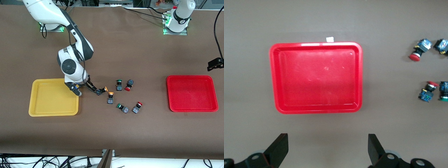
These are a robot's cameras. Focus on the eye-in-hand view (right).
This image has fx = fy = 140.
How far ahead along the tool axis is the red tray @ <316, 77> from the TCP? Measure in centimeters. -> 36.6
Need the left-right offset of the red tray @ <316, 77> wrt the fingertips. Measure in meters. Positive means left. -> +0.069
